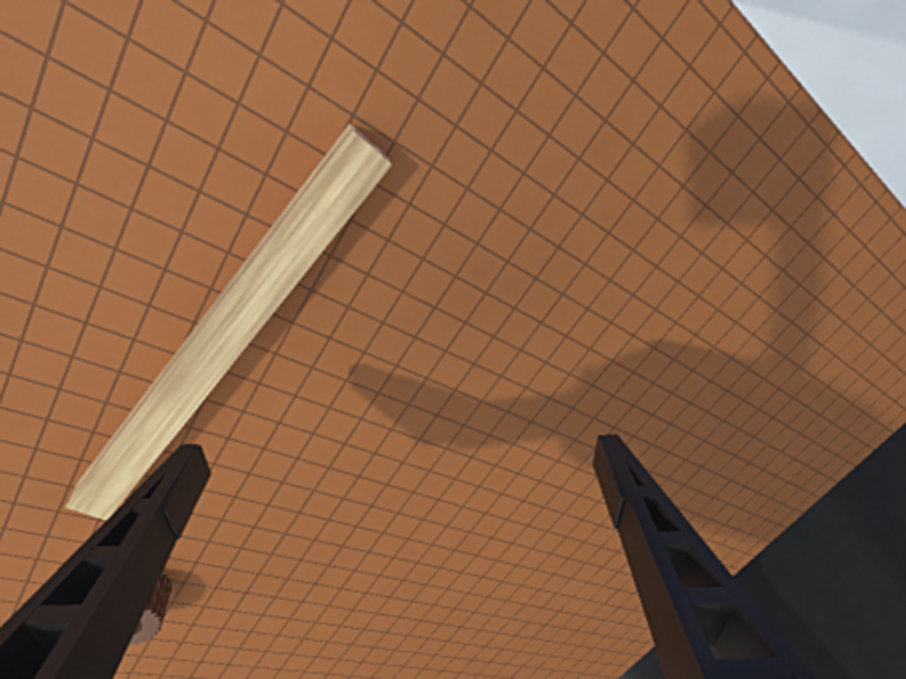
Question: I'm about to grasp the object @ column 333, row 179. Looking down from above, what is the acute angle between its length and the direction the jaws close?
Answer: 47°.

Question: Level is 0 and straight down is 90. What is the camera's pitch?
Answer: 57°.

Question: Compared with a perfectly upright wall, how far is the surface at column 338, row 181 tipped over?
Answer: 90°.

